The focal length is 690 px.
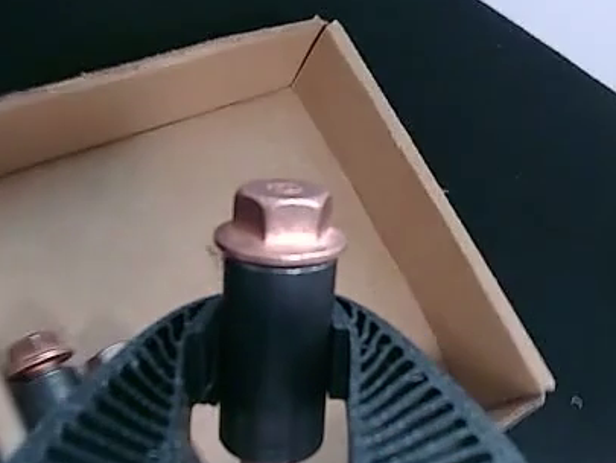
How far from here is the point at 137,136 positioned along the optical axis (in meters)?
0.279

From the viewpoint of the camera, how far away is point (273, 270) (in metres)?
0.114

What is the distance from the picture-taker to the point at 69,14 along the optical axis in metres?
0.302

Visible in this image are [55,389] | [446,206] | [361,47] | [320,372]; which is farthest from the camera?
[361,47]

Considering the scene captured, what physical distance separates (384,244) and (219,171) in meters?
0.076

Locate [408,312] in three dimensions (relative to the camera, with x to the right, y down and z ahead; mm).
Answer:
(41, 33, 285)

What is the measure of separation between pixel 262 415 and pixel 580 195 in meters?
0.269

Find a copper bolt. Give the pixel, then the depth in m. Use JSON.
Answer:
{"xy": [280, 226], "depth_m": 0.116}

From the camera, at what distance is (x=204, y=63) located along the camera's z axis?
0.852 feet

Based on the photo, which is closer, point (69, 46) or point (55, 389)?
point (55, 389)

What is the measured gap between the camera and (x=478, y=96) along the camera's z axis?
0.352 m

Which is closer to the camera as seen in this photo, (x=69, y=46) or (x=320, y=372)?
(x=320, y=372)

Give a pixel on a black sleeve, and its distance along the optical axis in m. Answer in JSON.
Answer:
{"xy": [274, 376], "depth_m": 0.119}

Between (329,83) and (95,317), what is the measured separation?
134mm

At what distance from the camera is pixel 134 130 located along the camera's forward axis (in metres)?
0.277

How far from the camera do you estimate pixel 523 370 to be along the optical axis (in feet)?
0.815

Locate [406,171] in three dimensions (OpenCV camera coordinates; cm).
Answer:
(3.9, -2.4, 27.1)

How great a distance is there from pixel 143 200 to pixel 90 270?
1.38 inches

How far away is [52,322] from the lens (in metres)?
0.241
